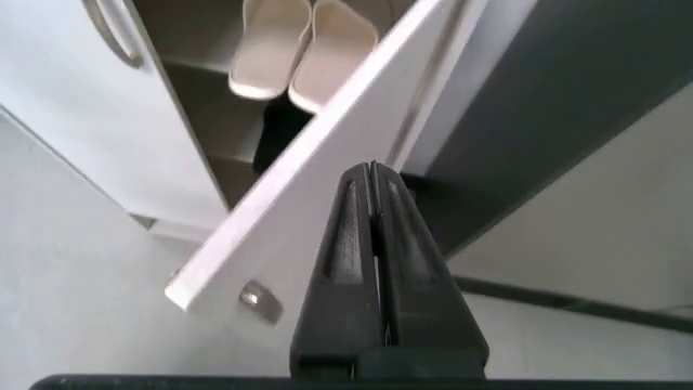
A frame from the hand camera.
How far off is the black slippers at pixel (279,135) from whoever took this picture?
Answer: About 63.8 centimeters.
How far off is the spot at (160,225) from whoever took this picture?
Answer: About 90.3 centimeters.
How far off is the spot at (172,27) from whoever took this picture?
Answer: About 48.2 centimeters.
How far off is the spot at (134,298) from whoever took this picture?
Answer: About 80.3 centimeters.
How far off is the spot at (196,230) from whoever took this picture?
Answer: About 88.3 centimeters.
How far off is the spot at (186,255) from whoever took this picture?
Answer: About 86.4 centimeters.
